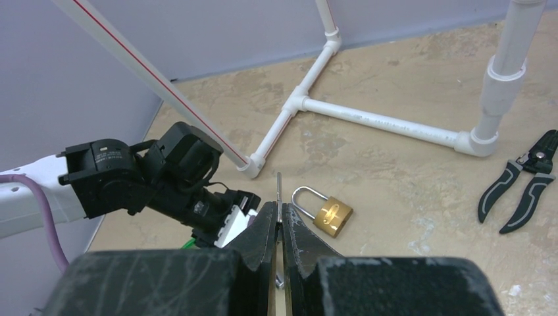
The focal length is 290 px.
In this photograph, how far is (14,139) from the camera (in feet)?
2.12

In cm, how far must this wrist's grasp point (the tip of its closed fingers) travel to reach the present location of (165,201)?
25.1

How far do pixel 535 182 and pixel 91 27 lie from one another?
584 millimetres

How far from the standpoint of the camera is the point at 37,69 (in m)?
0.68

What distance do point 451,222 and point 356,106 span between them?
0.28m

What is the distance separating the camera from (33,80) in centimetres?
67.5

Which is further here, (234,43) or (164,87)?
(234,43)

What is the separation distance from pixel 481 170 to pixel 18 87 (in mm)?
957

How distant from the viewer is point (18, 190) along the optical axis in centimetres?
26.6

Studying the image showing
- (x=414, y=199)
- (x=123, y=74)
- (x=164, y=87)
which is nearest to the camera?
(x=164, y=87)

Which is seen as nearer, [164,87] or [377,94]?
[164,87]

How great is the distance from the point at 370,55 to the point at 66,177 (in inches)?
23.76

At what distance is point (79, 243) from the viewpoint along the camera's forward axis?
75.0cm

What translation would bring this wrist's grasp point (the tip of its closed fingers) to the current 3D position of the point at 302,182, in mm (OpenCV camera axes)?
(36, 14, 400)

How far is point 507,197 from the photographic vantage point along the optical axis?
39.6 centimetres

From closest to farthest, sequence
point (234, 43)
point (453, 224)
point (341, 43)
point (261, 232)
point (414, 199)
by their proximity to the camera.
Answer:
point (261, 232)
point (453, 224)
point (414, 199)
point (341, 43)
point (234, 43)

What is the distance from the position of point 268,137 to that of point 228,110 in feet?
0.68

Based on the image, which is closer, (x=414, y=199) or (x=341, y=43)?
(x=414, y=199)

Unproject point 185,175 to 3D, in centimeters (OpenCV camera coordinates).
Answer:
(-12.1, 1.7, 34.9)

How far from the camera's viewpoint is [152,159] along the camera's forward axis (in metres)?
0.34

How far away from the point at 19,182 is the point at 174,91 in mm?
200

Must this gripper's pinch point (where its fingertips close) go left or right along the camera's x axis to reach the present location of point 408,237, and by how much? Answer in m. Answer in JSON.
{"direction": "right", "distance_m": 0.187}

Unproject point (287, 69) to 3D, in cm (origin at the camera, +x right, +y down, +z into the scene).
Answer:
(0.8, -24.0, 74.1)

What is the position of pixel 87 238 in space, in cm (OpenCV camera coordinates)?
(-53.3, 20.7, 76.3)

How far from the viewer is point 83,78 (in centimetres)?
77.3

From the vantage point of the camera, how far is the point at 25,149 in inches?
26.33

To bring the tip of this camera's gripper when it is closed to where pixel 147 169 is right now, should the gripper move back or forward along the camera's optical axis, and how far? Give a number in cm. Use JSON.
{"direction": "forward", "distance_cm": 18.8}
